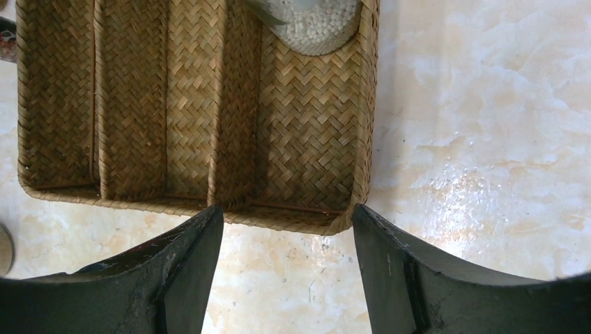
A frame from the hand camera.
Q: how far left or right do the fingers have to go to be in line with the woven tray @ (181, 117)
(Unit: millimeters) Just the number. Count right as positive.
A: -90
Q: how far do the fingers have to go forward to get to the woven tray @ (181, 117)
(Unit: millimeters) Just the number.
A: 112
